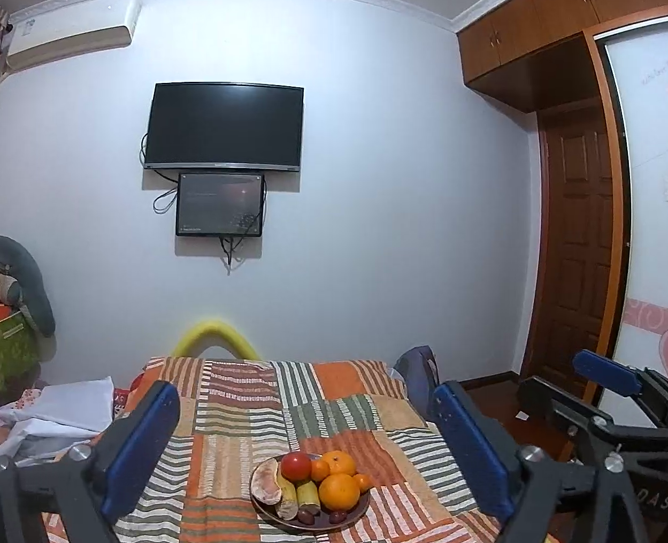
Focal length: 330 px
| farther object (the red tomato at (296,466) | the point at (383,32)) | point at (383,32) |
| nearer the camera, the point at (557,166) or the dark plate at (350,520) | dark plate at (350,520) |
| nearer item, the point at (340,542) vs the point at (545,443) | point at (340,542) |
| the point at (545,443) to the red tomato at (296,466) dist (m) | 1.7 |
